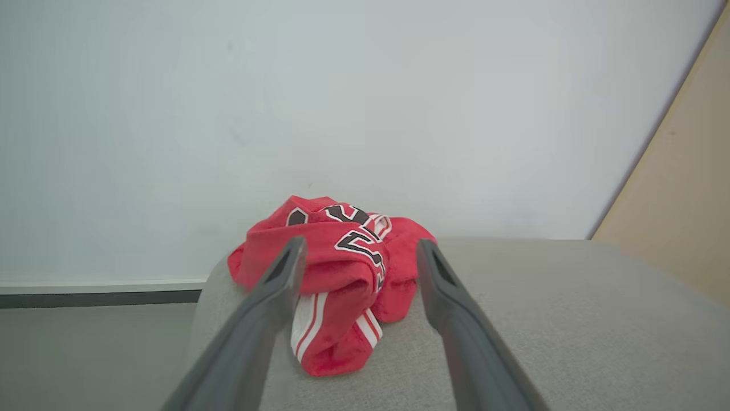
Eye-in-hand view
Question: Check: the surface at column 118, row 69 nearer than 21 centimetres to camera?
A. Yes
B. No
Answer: B

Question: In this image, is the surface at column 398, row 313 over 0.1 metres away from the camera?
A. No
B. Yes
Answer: B

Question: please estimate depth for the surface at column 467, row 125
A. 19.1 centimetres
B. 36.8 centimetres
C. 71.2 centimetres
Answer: C

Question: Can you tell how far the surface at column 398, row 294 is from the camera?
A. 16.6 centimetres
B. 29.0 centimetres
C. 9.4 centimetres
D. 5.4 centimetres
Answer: B

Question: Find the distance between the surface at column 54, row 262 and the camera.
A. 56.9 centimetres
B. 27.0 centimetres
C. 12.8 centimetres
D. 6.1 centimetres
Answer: A

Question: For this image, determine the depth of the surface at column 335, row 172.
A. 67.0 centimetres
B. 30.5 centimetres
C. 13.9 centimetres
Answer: A

